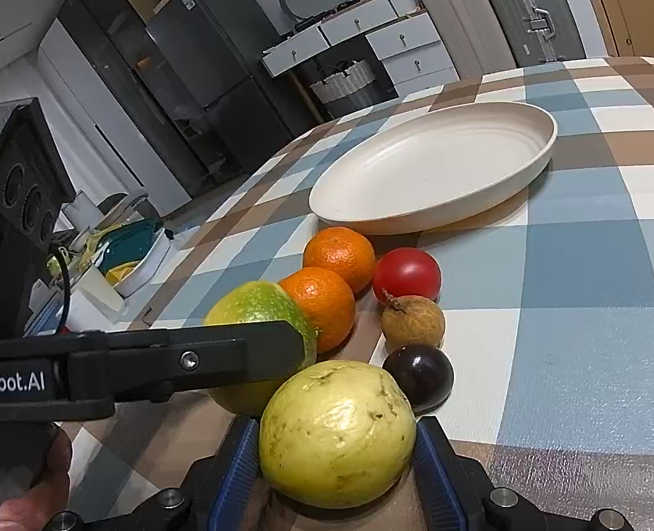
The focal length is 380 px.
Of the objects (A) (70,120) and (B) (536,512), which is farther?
(A) (70,120)

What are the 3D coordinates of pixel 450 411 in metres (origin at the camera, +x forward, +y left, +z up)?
(0.130, -0.047, -0.054)

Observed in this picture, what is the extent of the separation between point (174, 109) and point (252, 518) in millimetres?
3106

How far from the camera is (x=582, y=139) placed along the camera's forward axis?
0.782 feet

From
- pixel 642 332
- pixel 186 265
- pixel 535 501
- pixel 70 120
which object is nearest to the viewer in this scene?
pixel 535 501

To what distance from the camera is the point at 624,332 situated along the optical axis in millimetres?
113

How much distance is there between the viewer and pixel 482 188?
0.187 metres

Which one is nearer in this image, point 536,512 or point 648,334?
point 536,512

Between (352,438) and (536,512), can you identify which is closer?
(536,512)

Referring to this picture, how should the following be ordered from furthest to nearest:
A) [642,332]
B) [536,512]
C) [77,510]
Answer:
[77,510] → [642,332] → [536,512]

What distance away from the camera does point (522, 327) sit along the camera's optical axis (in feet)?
0.467

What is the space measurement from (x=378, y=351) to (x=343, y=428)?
7.8 centimetres

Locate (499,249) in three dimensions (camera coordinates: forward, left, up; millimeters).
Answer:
(188, -91, 11)

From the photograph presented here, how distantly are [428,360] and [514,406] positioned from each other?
0.037 meters

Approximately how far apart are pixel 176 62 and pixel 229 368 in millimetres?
2801

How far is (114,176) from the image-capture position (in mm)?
3100

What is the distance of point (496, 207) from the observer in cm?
21.8

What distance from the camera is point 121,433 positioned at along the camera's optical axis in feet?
0.753

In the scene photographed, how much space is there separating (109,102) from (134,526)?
3583 millimetres

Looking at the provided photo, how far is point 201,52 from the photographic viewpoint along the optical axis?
2149 mm

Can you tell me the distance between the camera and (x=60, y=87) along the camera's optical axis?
2.601 meters

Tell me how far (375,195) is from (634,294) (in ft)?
0.711

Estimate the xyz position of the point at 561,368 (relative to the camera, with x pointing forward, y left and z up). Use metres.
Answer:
(0.118, -0.088, -0.035)
